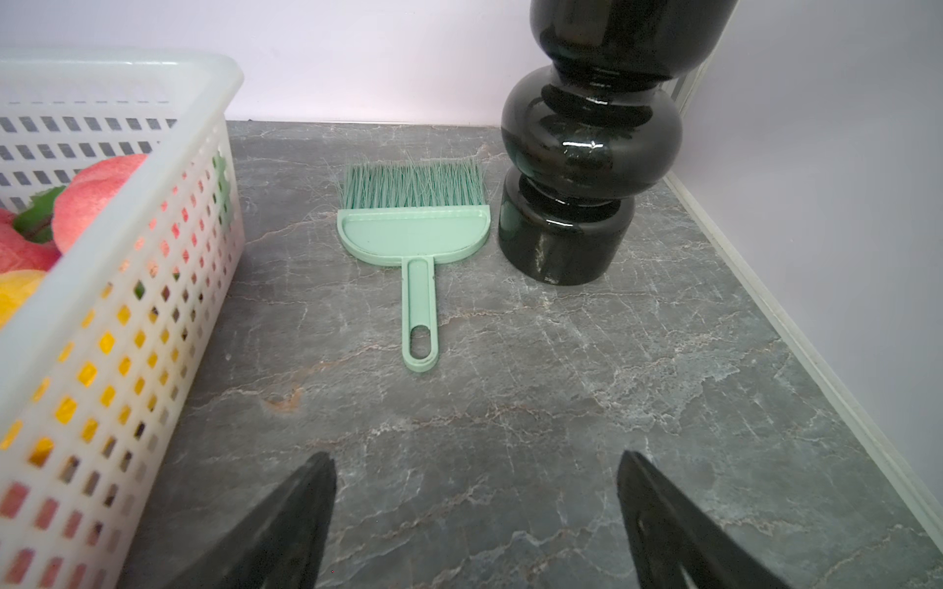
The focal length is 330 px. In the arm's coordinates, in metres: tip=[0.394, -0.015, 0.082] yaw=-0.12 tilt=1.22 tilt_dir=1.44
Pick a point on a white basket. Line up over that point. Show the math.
White basket: at (99, 350)
Where the gripper would land: (470, 524)
Gap right in the image ≈ -0.118 m
Gap up in the image ≈ 0.027 m
Image right, in the arm's axes = (cos(yaw), sin(yaw)) = (cos(-0.12), sin(-0.12)) = (0.993, -0.120)
Image up, in the arm's axes = (-sin(yaw), cos(yaw)) = (0.120, 0.993)
Move = gap right × image right + gap up × image up = -0.118 × (0.993, -0.120) + 0.027 × (0.120, 0.993) = (-0.114, 0.041) m
Target = tip + move = (0.394, -0.015) + (-0.114, 0.041) = (0.280, 0.026) m
Distance to move = √((-0.114)² + 0.041²) = 0.121 m
Lined up already (within 0.02 m)? 0.121 ≥ 0.02, so no
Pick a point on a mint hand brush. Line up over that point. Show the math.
Mint hand brush: at (414, 215)
Where the gripper would land: (470, 524)
Gap right in the image ≈ -0.049 m
Gap up in the image ≈ 0.191 m
Image right, in the arm's axes = (cos(yaw), sin(yaw)) = (cos(-0.12), sin(-0.12)) = (0.993, -0.120)
Image up, in the arm's axes = (-sin(yaw), cos(yaw)) = (0.120, 0.993)
Move = gap right × image right + gap up × image up = -0.049 × (0.993, -0.120) + 0.191 × (0.120, 0.993) = (-0.026, 0.196) m
Target = tip + move = (0.394, -0.015) + (-0.026, 0.196) = (0.368, 0.181) m
Distance to move = √((-0.026)² + 0.196²) = 0.198 m
Lined up already (within 0.02 m)? 0.198 ≥ 0.02, so no
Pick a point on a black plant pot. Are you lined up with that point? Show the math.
Black plant pot: at (591, 121)
Where the gripper would land: (470, 524)
Gap right in the image ≈ 0.055 m
Gap up in the image ≈ 0.143 m
Image right, in the arm's axes = (cos(yaw), sin(yaw)) = (cos(-0.12), sin(-0.12)) = (0.993, -0.120)
Image up, in the arm's axes = (-sin(yaw), cos(yaw)) = (0.120, 0.993)
Move = gap right × image right + gap up × image up = 0.055 × (0.993, -0.120) + 0.143 × (0.120, 0.993) = (0.072, 0.135) m
Target = tip + move = (0.394, -0.015) + (0.072, 0.135) = (0.466, 0.120) m
Distance to move = √(0.072² + 0.135²) = 0.153 m
Lined up (within 0.02 m)? 0.153 ≥ 0.02, so no
